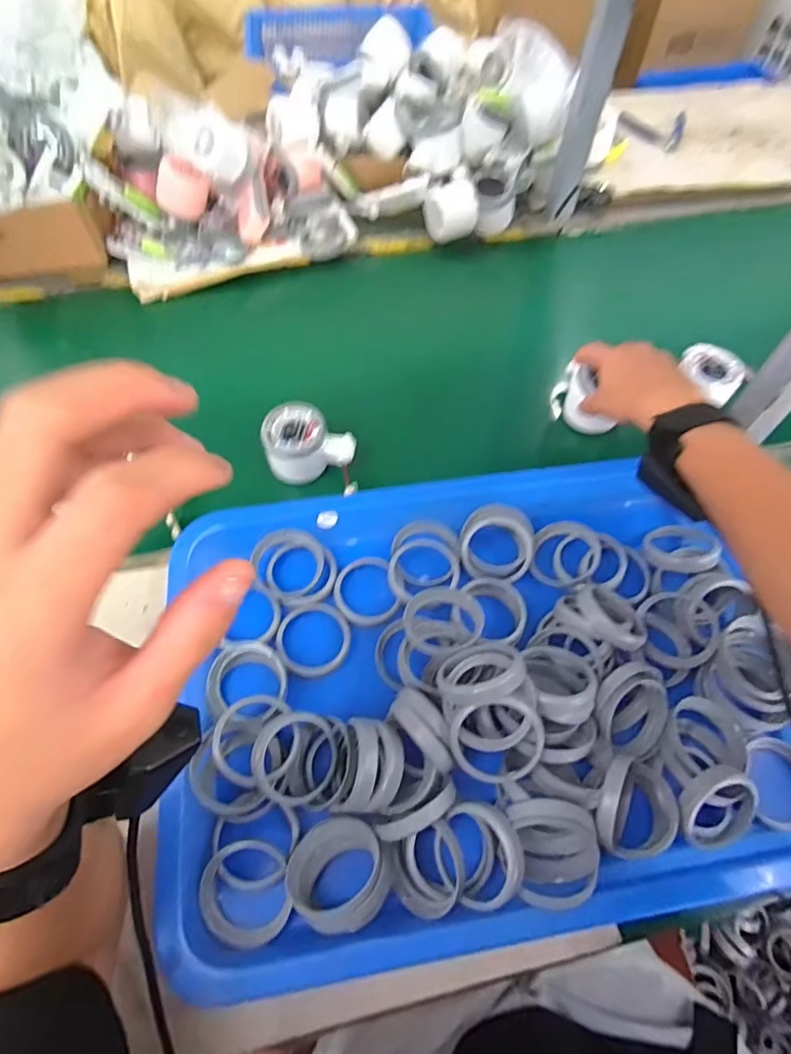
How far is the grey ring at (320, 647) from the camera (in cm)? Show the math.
Endpoints: (313, 602), (313, 678)
Actual size ≈ 6.2 cm
Size in pixels = 678 − 602 = 76 px
Focal length ≈ 550 px
Distance from the camera = focal length × actual size / size in pixels = 550 × 6.2 / 76 = 44.9 cm
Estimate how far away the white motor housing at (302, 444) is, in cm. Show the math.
Endpoints: (260, 443), (357, 443)
Actual size ≈ 9.3 cm
Size in pixels = 357 − 260 = 97 px
Distance from the camera = focal length × actual size / size in pixels = 550 × 9.3 / 97 = 52.7 cm
